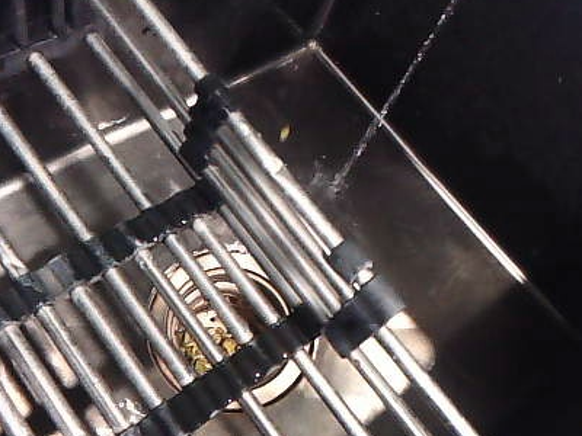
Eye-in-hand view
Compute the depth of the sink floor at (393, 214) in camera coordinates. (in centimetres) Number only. 52
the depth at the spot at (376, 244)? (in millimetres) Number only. 501
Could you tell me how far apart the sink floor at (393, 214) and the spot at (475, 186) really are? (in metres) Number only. 0.07
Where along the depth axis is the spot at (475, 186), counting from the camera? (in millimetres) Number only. 516
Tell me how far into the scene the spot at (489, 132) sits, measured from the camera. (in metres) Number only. 0.48
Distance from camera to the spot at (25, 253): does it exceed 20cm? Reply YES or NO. YES
